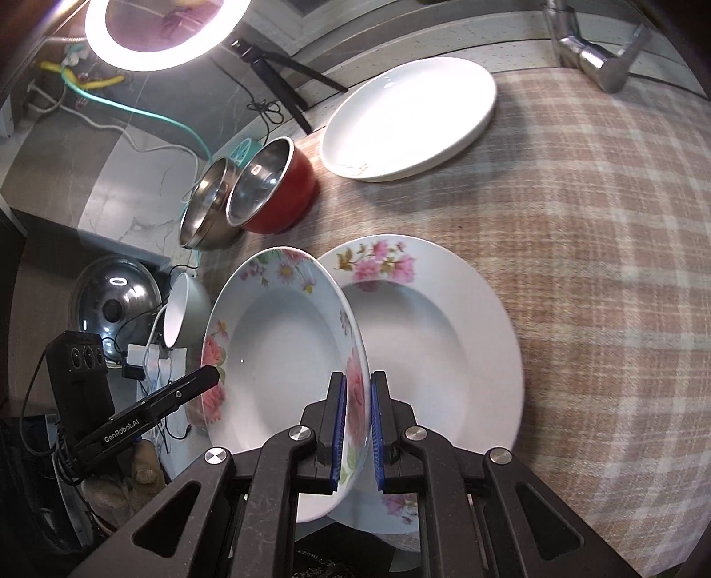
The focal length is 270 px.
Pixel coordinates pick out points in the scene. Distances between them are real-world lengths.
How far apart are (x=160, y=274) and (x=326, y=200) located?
657 mm

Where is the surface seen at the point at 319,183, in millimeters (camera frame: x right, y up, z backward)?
(-42, 138, -278)

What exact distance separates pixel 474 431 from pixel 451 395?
30mm

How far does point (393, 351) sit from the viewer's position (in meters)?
0.186

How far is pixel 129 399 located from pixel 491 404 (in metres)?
0.974

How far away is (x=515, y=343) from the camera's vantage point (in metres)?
0.119

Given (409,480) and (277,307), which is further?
(277,307)

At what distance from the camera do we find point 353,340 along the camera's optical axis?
123mm

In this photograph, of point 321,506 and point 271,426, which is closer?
point 321,506

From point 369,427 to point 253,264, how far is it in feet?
0.447

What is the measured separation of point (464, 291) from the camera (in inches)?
5.61

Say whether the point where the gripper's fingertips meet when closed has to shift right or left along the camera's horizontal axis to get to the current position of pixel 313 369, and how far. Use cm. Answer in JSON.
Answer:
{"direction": "left", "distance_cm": 3.0}

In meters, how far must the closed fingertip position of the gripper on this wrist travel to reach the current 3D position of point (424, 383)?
0.058

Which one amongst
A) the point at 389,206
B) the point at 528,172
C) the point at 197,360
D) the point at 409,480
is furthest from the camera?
the point at 197,360

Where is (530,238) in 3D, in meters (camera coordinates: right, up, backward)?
(0.110, 0.045, -0.146)

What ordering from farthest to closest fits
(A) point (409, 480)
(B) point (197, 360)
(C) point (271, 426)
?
(B) point (197, 360), (C) point (271, 426), (A) point (409, 480)

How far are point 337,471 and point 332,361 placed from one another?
93mm

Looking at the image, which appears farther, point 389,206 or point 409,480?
point 389,206

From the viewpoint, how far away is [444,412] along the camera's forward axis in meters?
0.154

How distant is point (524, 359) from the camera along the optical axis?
5.48 inches

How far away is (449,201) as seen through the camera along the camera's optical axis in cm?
18.1

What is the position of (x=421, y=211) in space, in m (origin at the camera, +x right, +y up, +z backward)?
(0.048, 0.073, -0.194)

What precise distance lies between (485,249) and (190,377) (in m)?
0.238

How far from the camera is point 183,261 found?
0.581 meters

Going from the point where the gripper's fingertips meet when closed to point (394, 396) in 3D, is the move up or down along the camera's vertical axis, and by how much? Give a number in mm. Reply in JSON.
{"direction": "down", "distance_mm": 23}

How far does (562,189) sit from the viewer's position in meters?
0.133

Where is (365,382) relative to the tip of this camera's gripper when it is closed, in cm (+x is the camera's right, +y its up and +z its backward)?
(0.3, 0.6, 1.7)
